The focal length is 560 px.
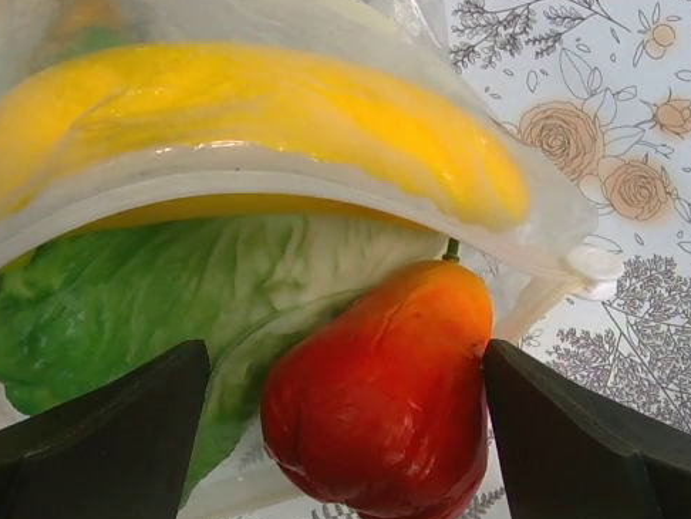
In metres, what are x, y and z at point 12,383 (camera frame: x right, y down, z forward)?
(-0.086, 0.032, 0.142)

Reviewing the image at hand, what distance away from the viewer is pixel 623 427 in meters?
0.085

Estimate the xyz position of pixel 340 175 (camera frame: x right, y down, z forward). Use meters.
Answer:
(-0.001, -0.019, 0.130)

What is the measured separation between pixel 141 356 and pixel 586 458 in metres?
0.109

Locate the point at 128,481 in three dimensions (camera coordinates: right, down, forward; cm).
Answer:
(-3.8, 3.9, 9.7)

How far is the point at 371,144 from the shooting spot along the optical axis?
0.429 ft

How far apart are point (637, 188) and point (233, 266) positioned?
0.633 feet

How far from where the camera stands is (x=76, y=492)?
0.078 meters

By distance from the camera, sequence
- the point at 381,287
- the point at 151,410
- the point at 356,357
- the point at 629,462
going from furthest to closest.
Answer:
1. the point at 381,287
2. the point at 356,357
3. the point at 151,410
4. the point at 629,462

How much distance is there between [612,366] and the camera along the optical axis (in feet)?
0.785

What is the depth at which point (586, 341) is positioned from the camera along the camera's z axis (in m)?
0.241

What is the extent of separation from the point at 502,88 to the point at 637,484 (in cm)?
21.6

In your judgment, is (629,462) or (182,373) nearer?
(629,462)

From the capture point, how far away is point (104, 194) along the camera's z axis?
12.8 centimetres

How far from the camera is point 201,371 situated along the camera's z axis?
0.143 metres

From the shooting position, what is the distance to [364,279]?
0.154 m

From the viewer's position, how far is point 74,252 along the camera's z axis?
0.460 feet

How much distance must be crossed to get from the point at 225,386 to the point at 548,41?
212 mm

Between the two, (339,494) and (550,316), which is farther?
(550,316)

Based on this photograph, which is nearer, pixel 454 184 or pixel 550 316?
pixel 454 184

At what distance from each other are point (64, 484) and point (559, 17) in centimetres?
26.9

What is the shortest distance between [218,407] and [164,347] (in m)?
0.022

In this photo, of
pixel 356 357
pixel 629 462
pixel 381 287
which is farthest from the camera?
pixel 381 287
